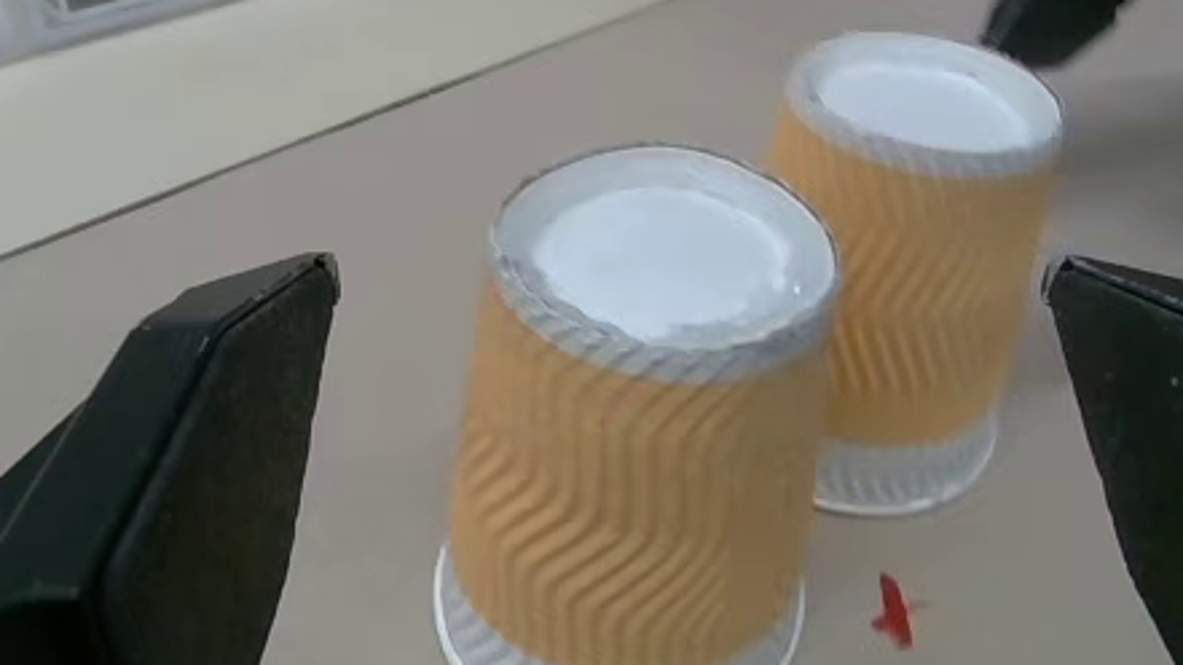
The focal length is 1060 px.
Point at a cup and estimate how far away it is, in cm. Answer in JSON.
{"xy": [918, 143], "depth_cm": 18.8}
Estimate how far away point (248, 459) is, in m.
0.078
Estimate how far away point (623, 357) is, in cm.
14.8
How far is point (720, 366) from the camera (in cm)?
14.9
